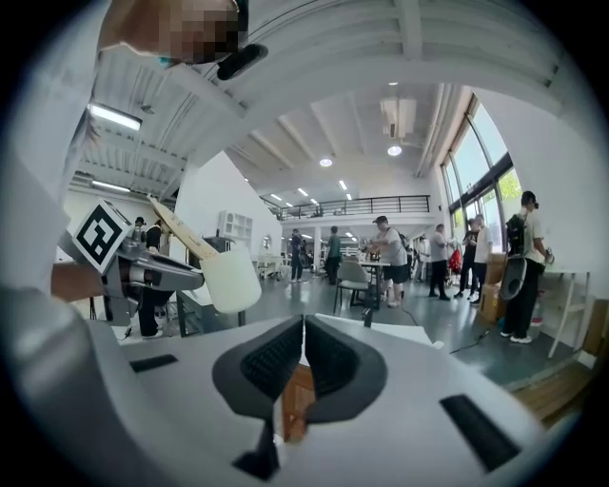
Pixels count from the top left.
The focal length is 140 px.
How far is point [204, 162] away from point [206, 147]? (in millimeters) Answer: Around 299 mm, point to point.
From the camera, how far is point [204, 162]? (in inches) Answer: 80.2 in or so.
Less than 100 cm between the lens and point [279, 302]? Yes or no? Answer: no
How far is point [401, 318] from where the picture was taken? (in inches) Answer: That's 67.2 in.
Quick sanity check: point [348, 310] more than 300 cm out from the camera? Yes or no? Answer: no
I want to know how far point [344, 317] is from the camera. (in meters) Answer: I'd estimate 1.840 m.
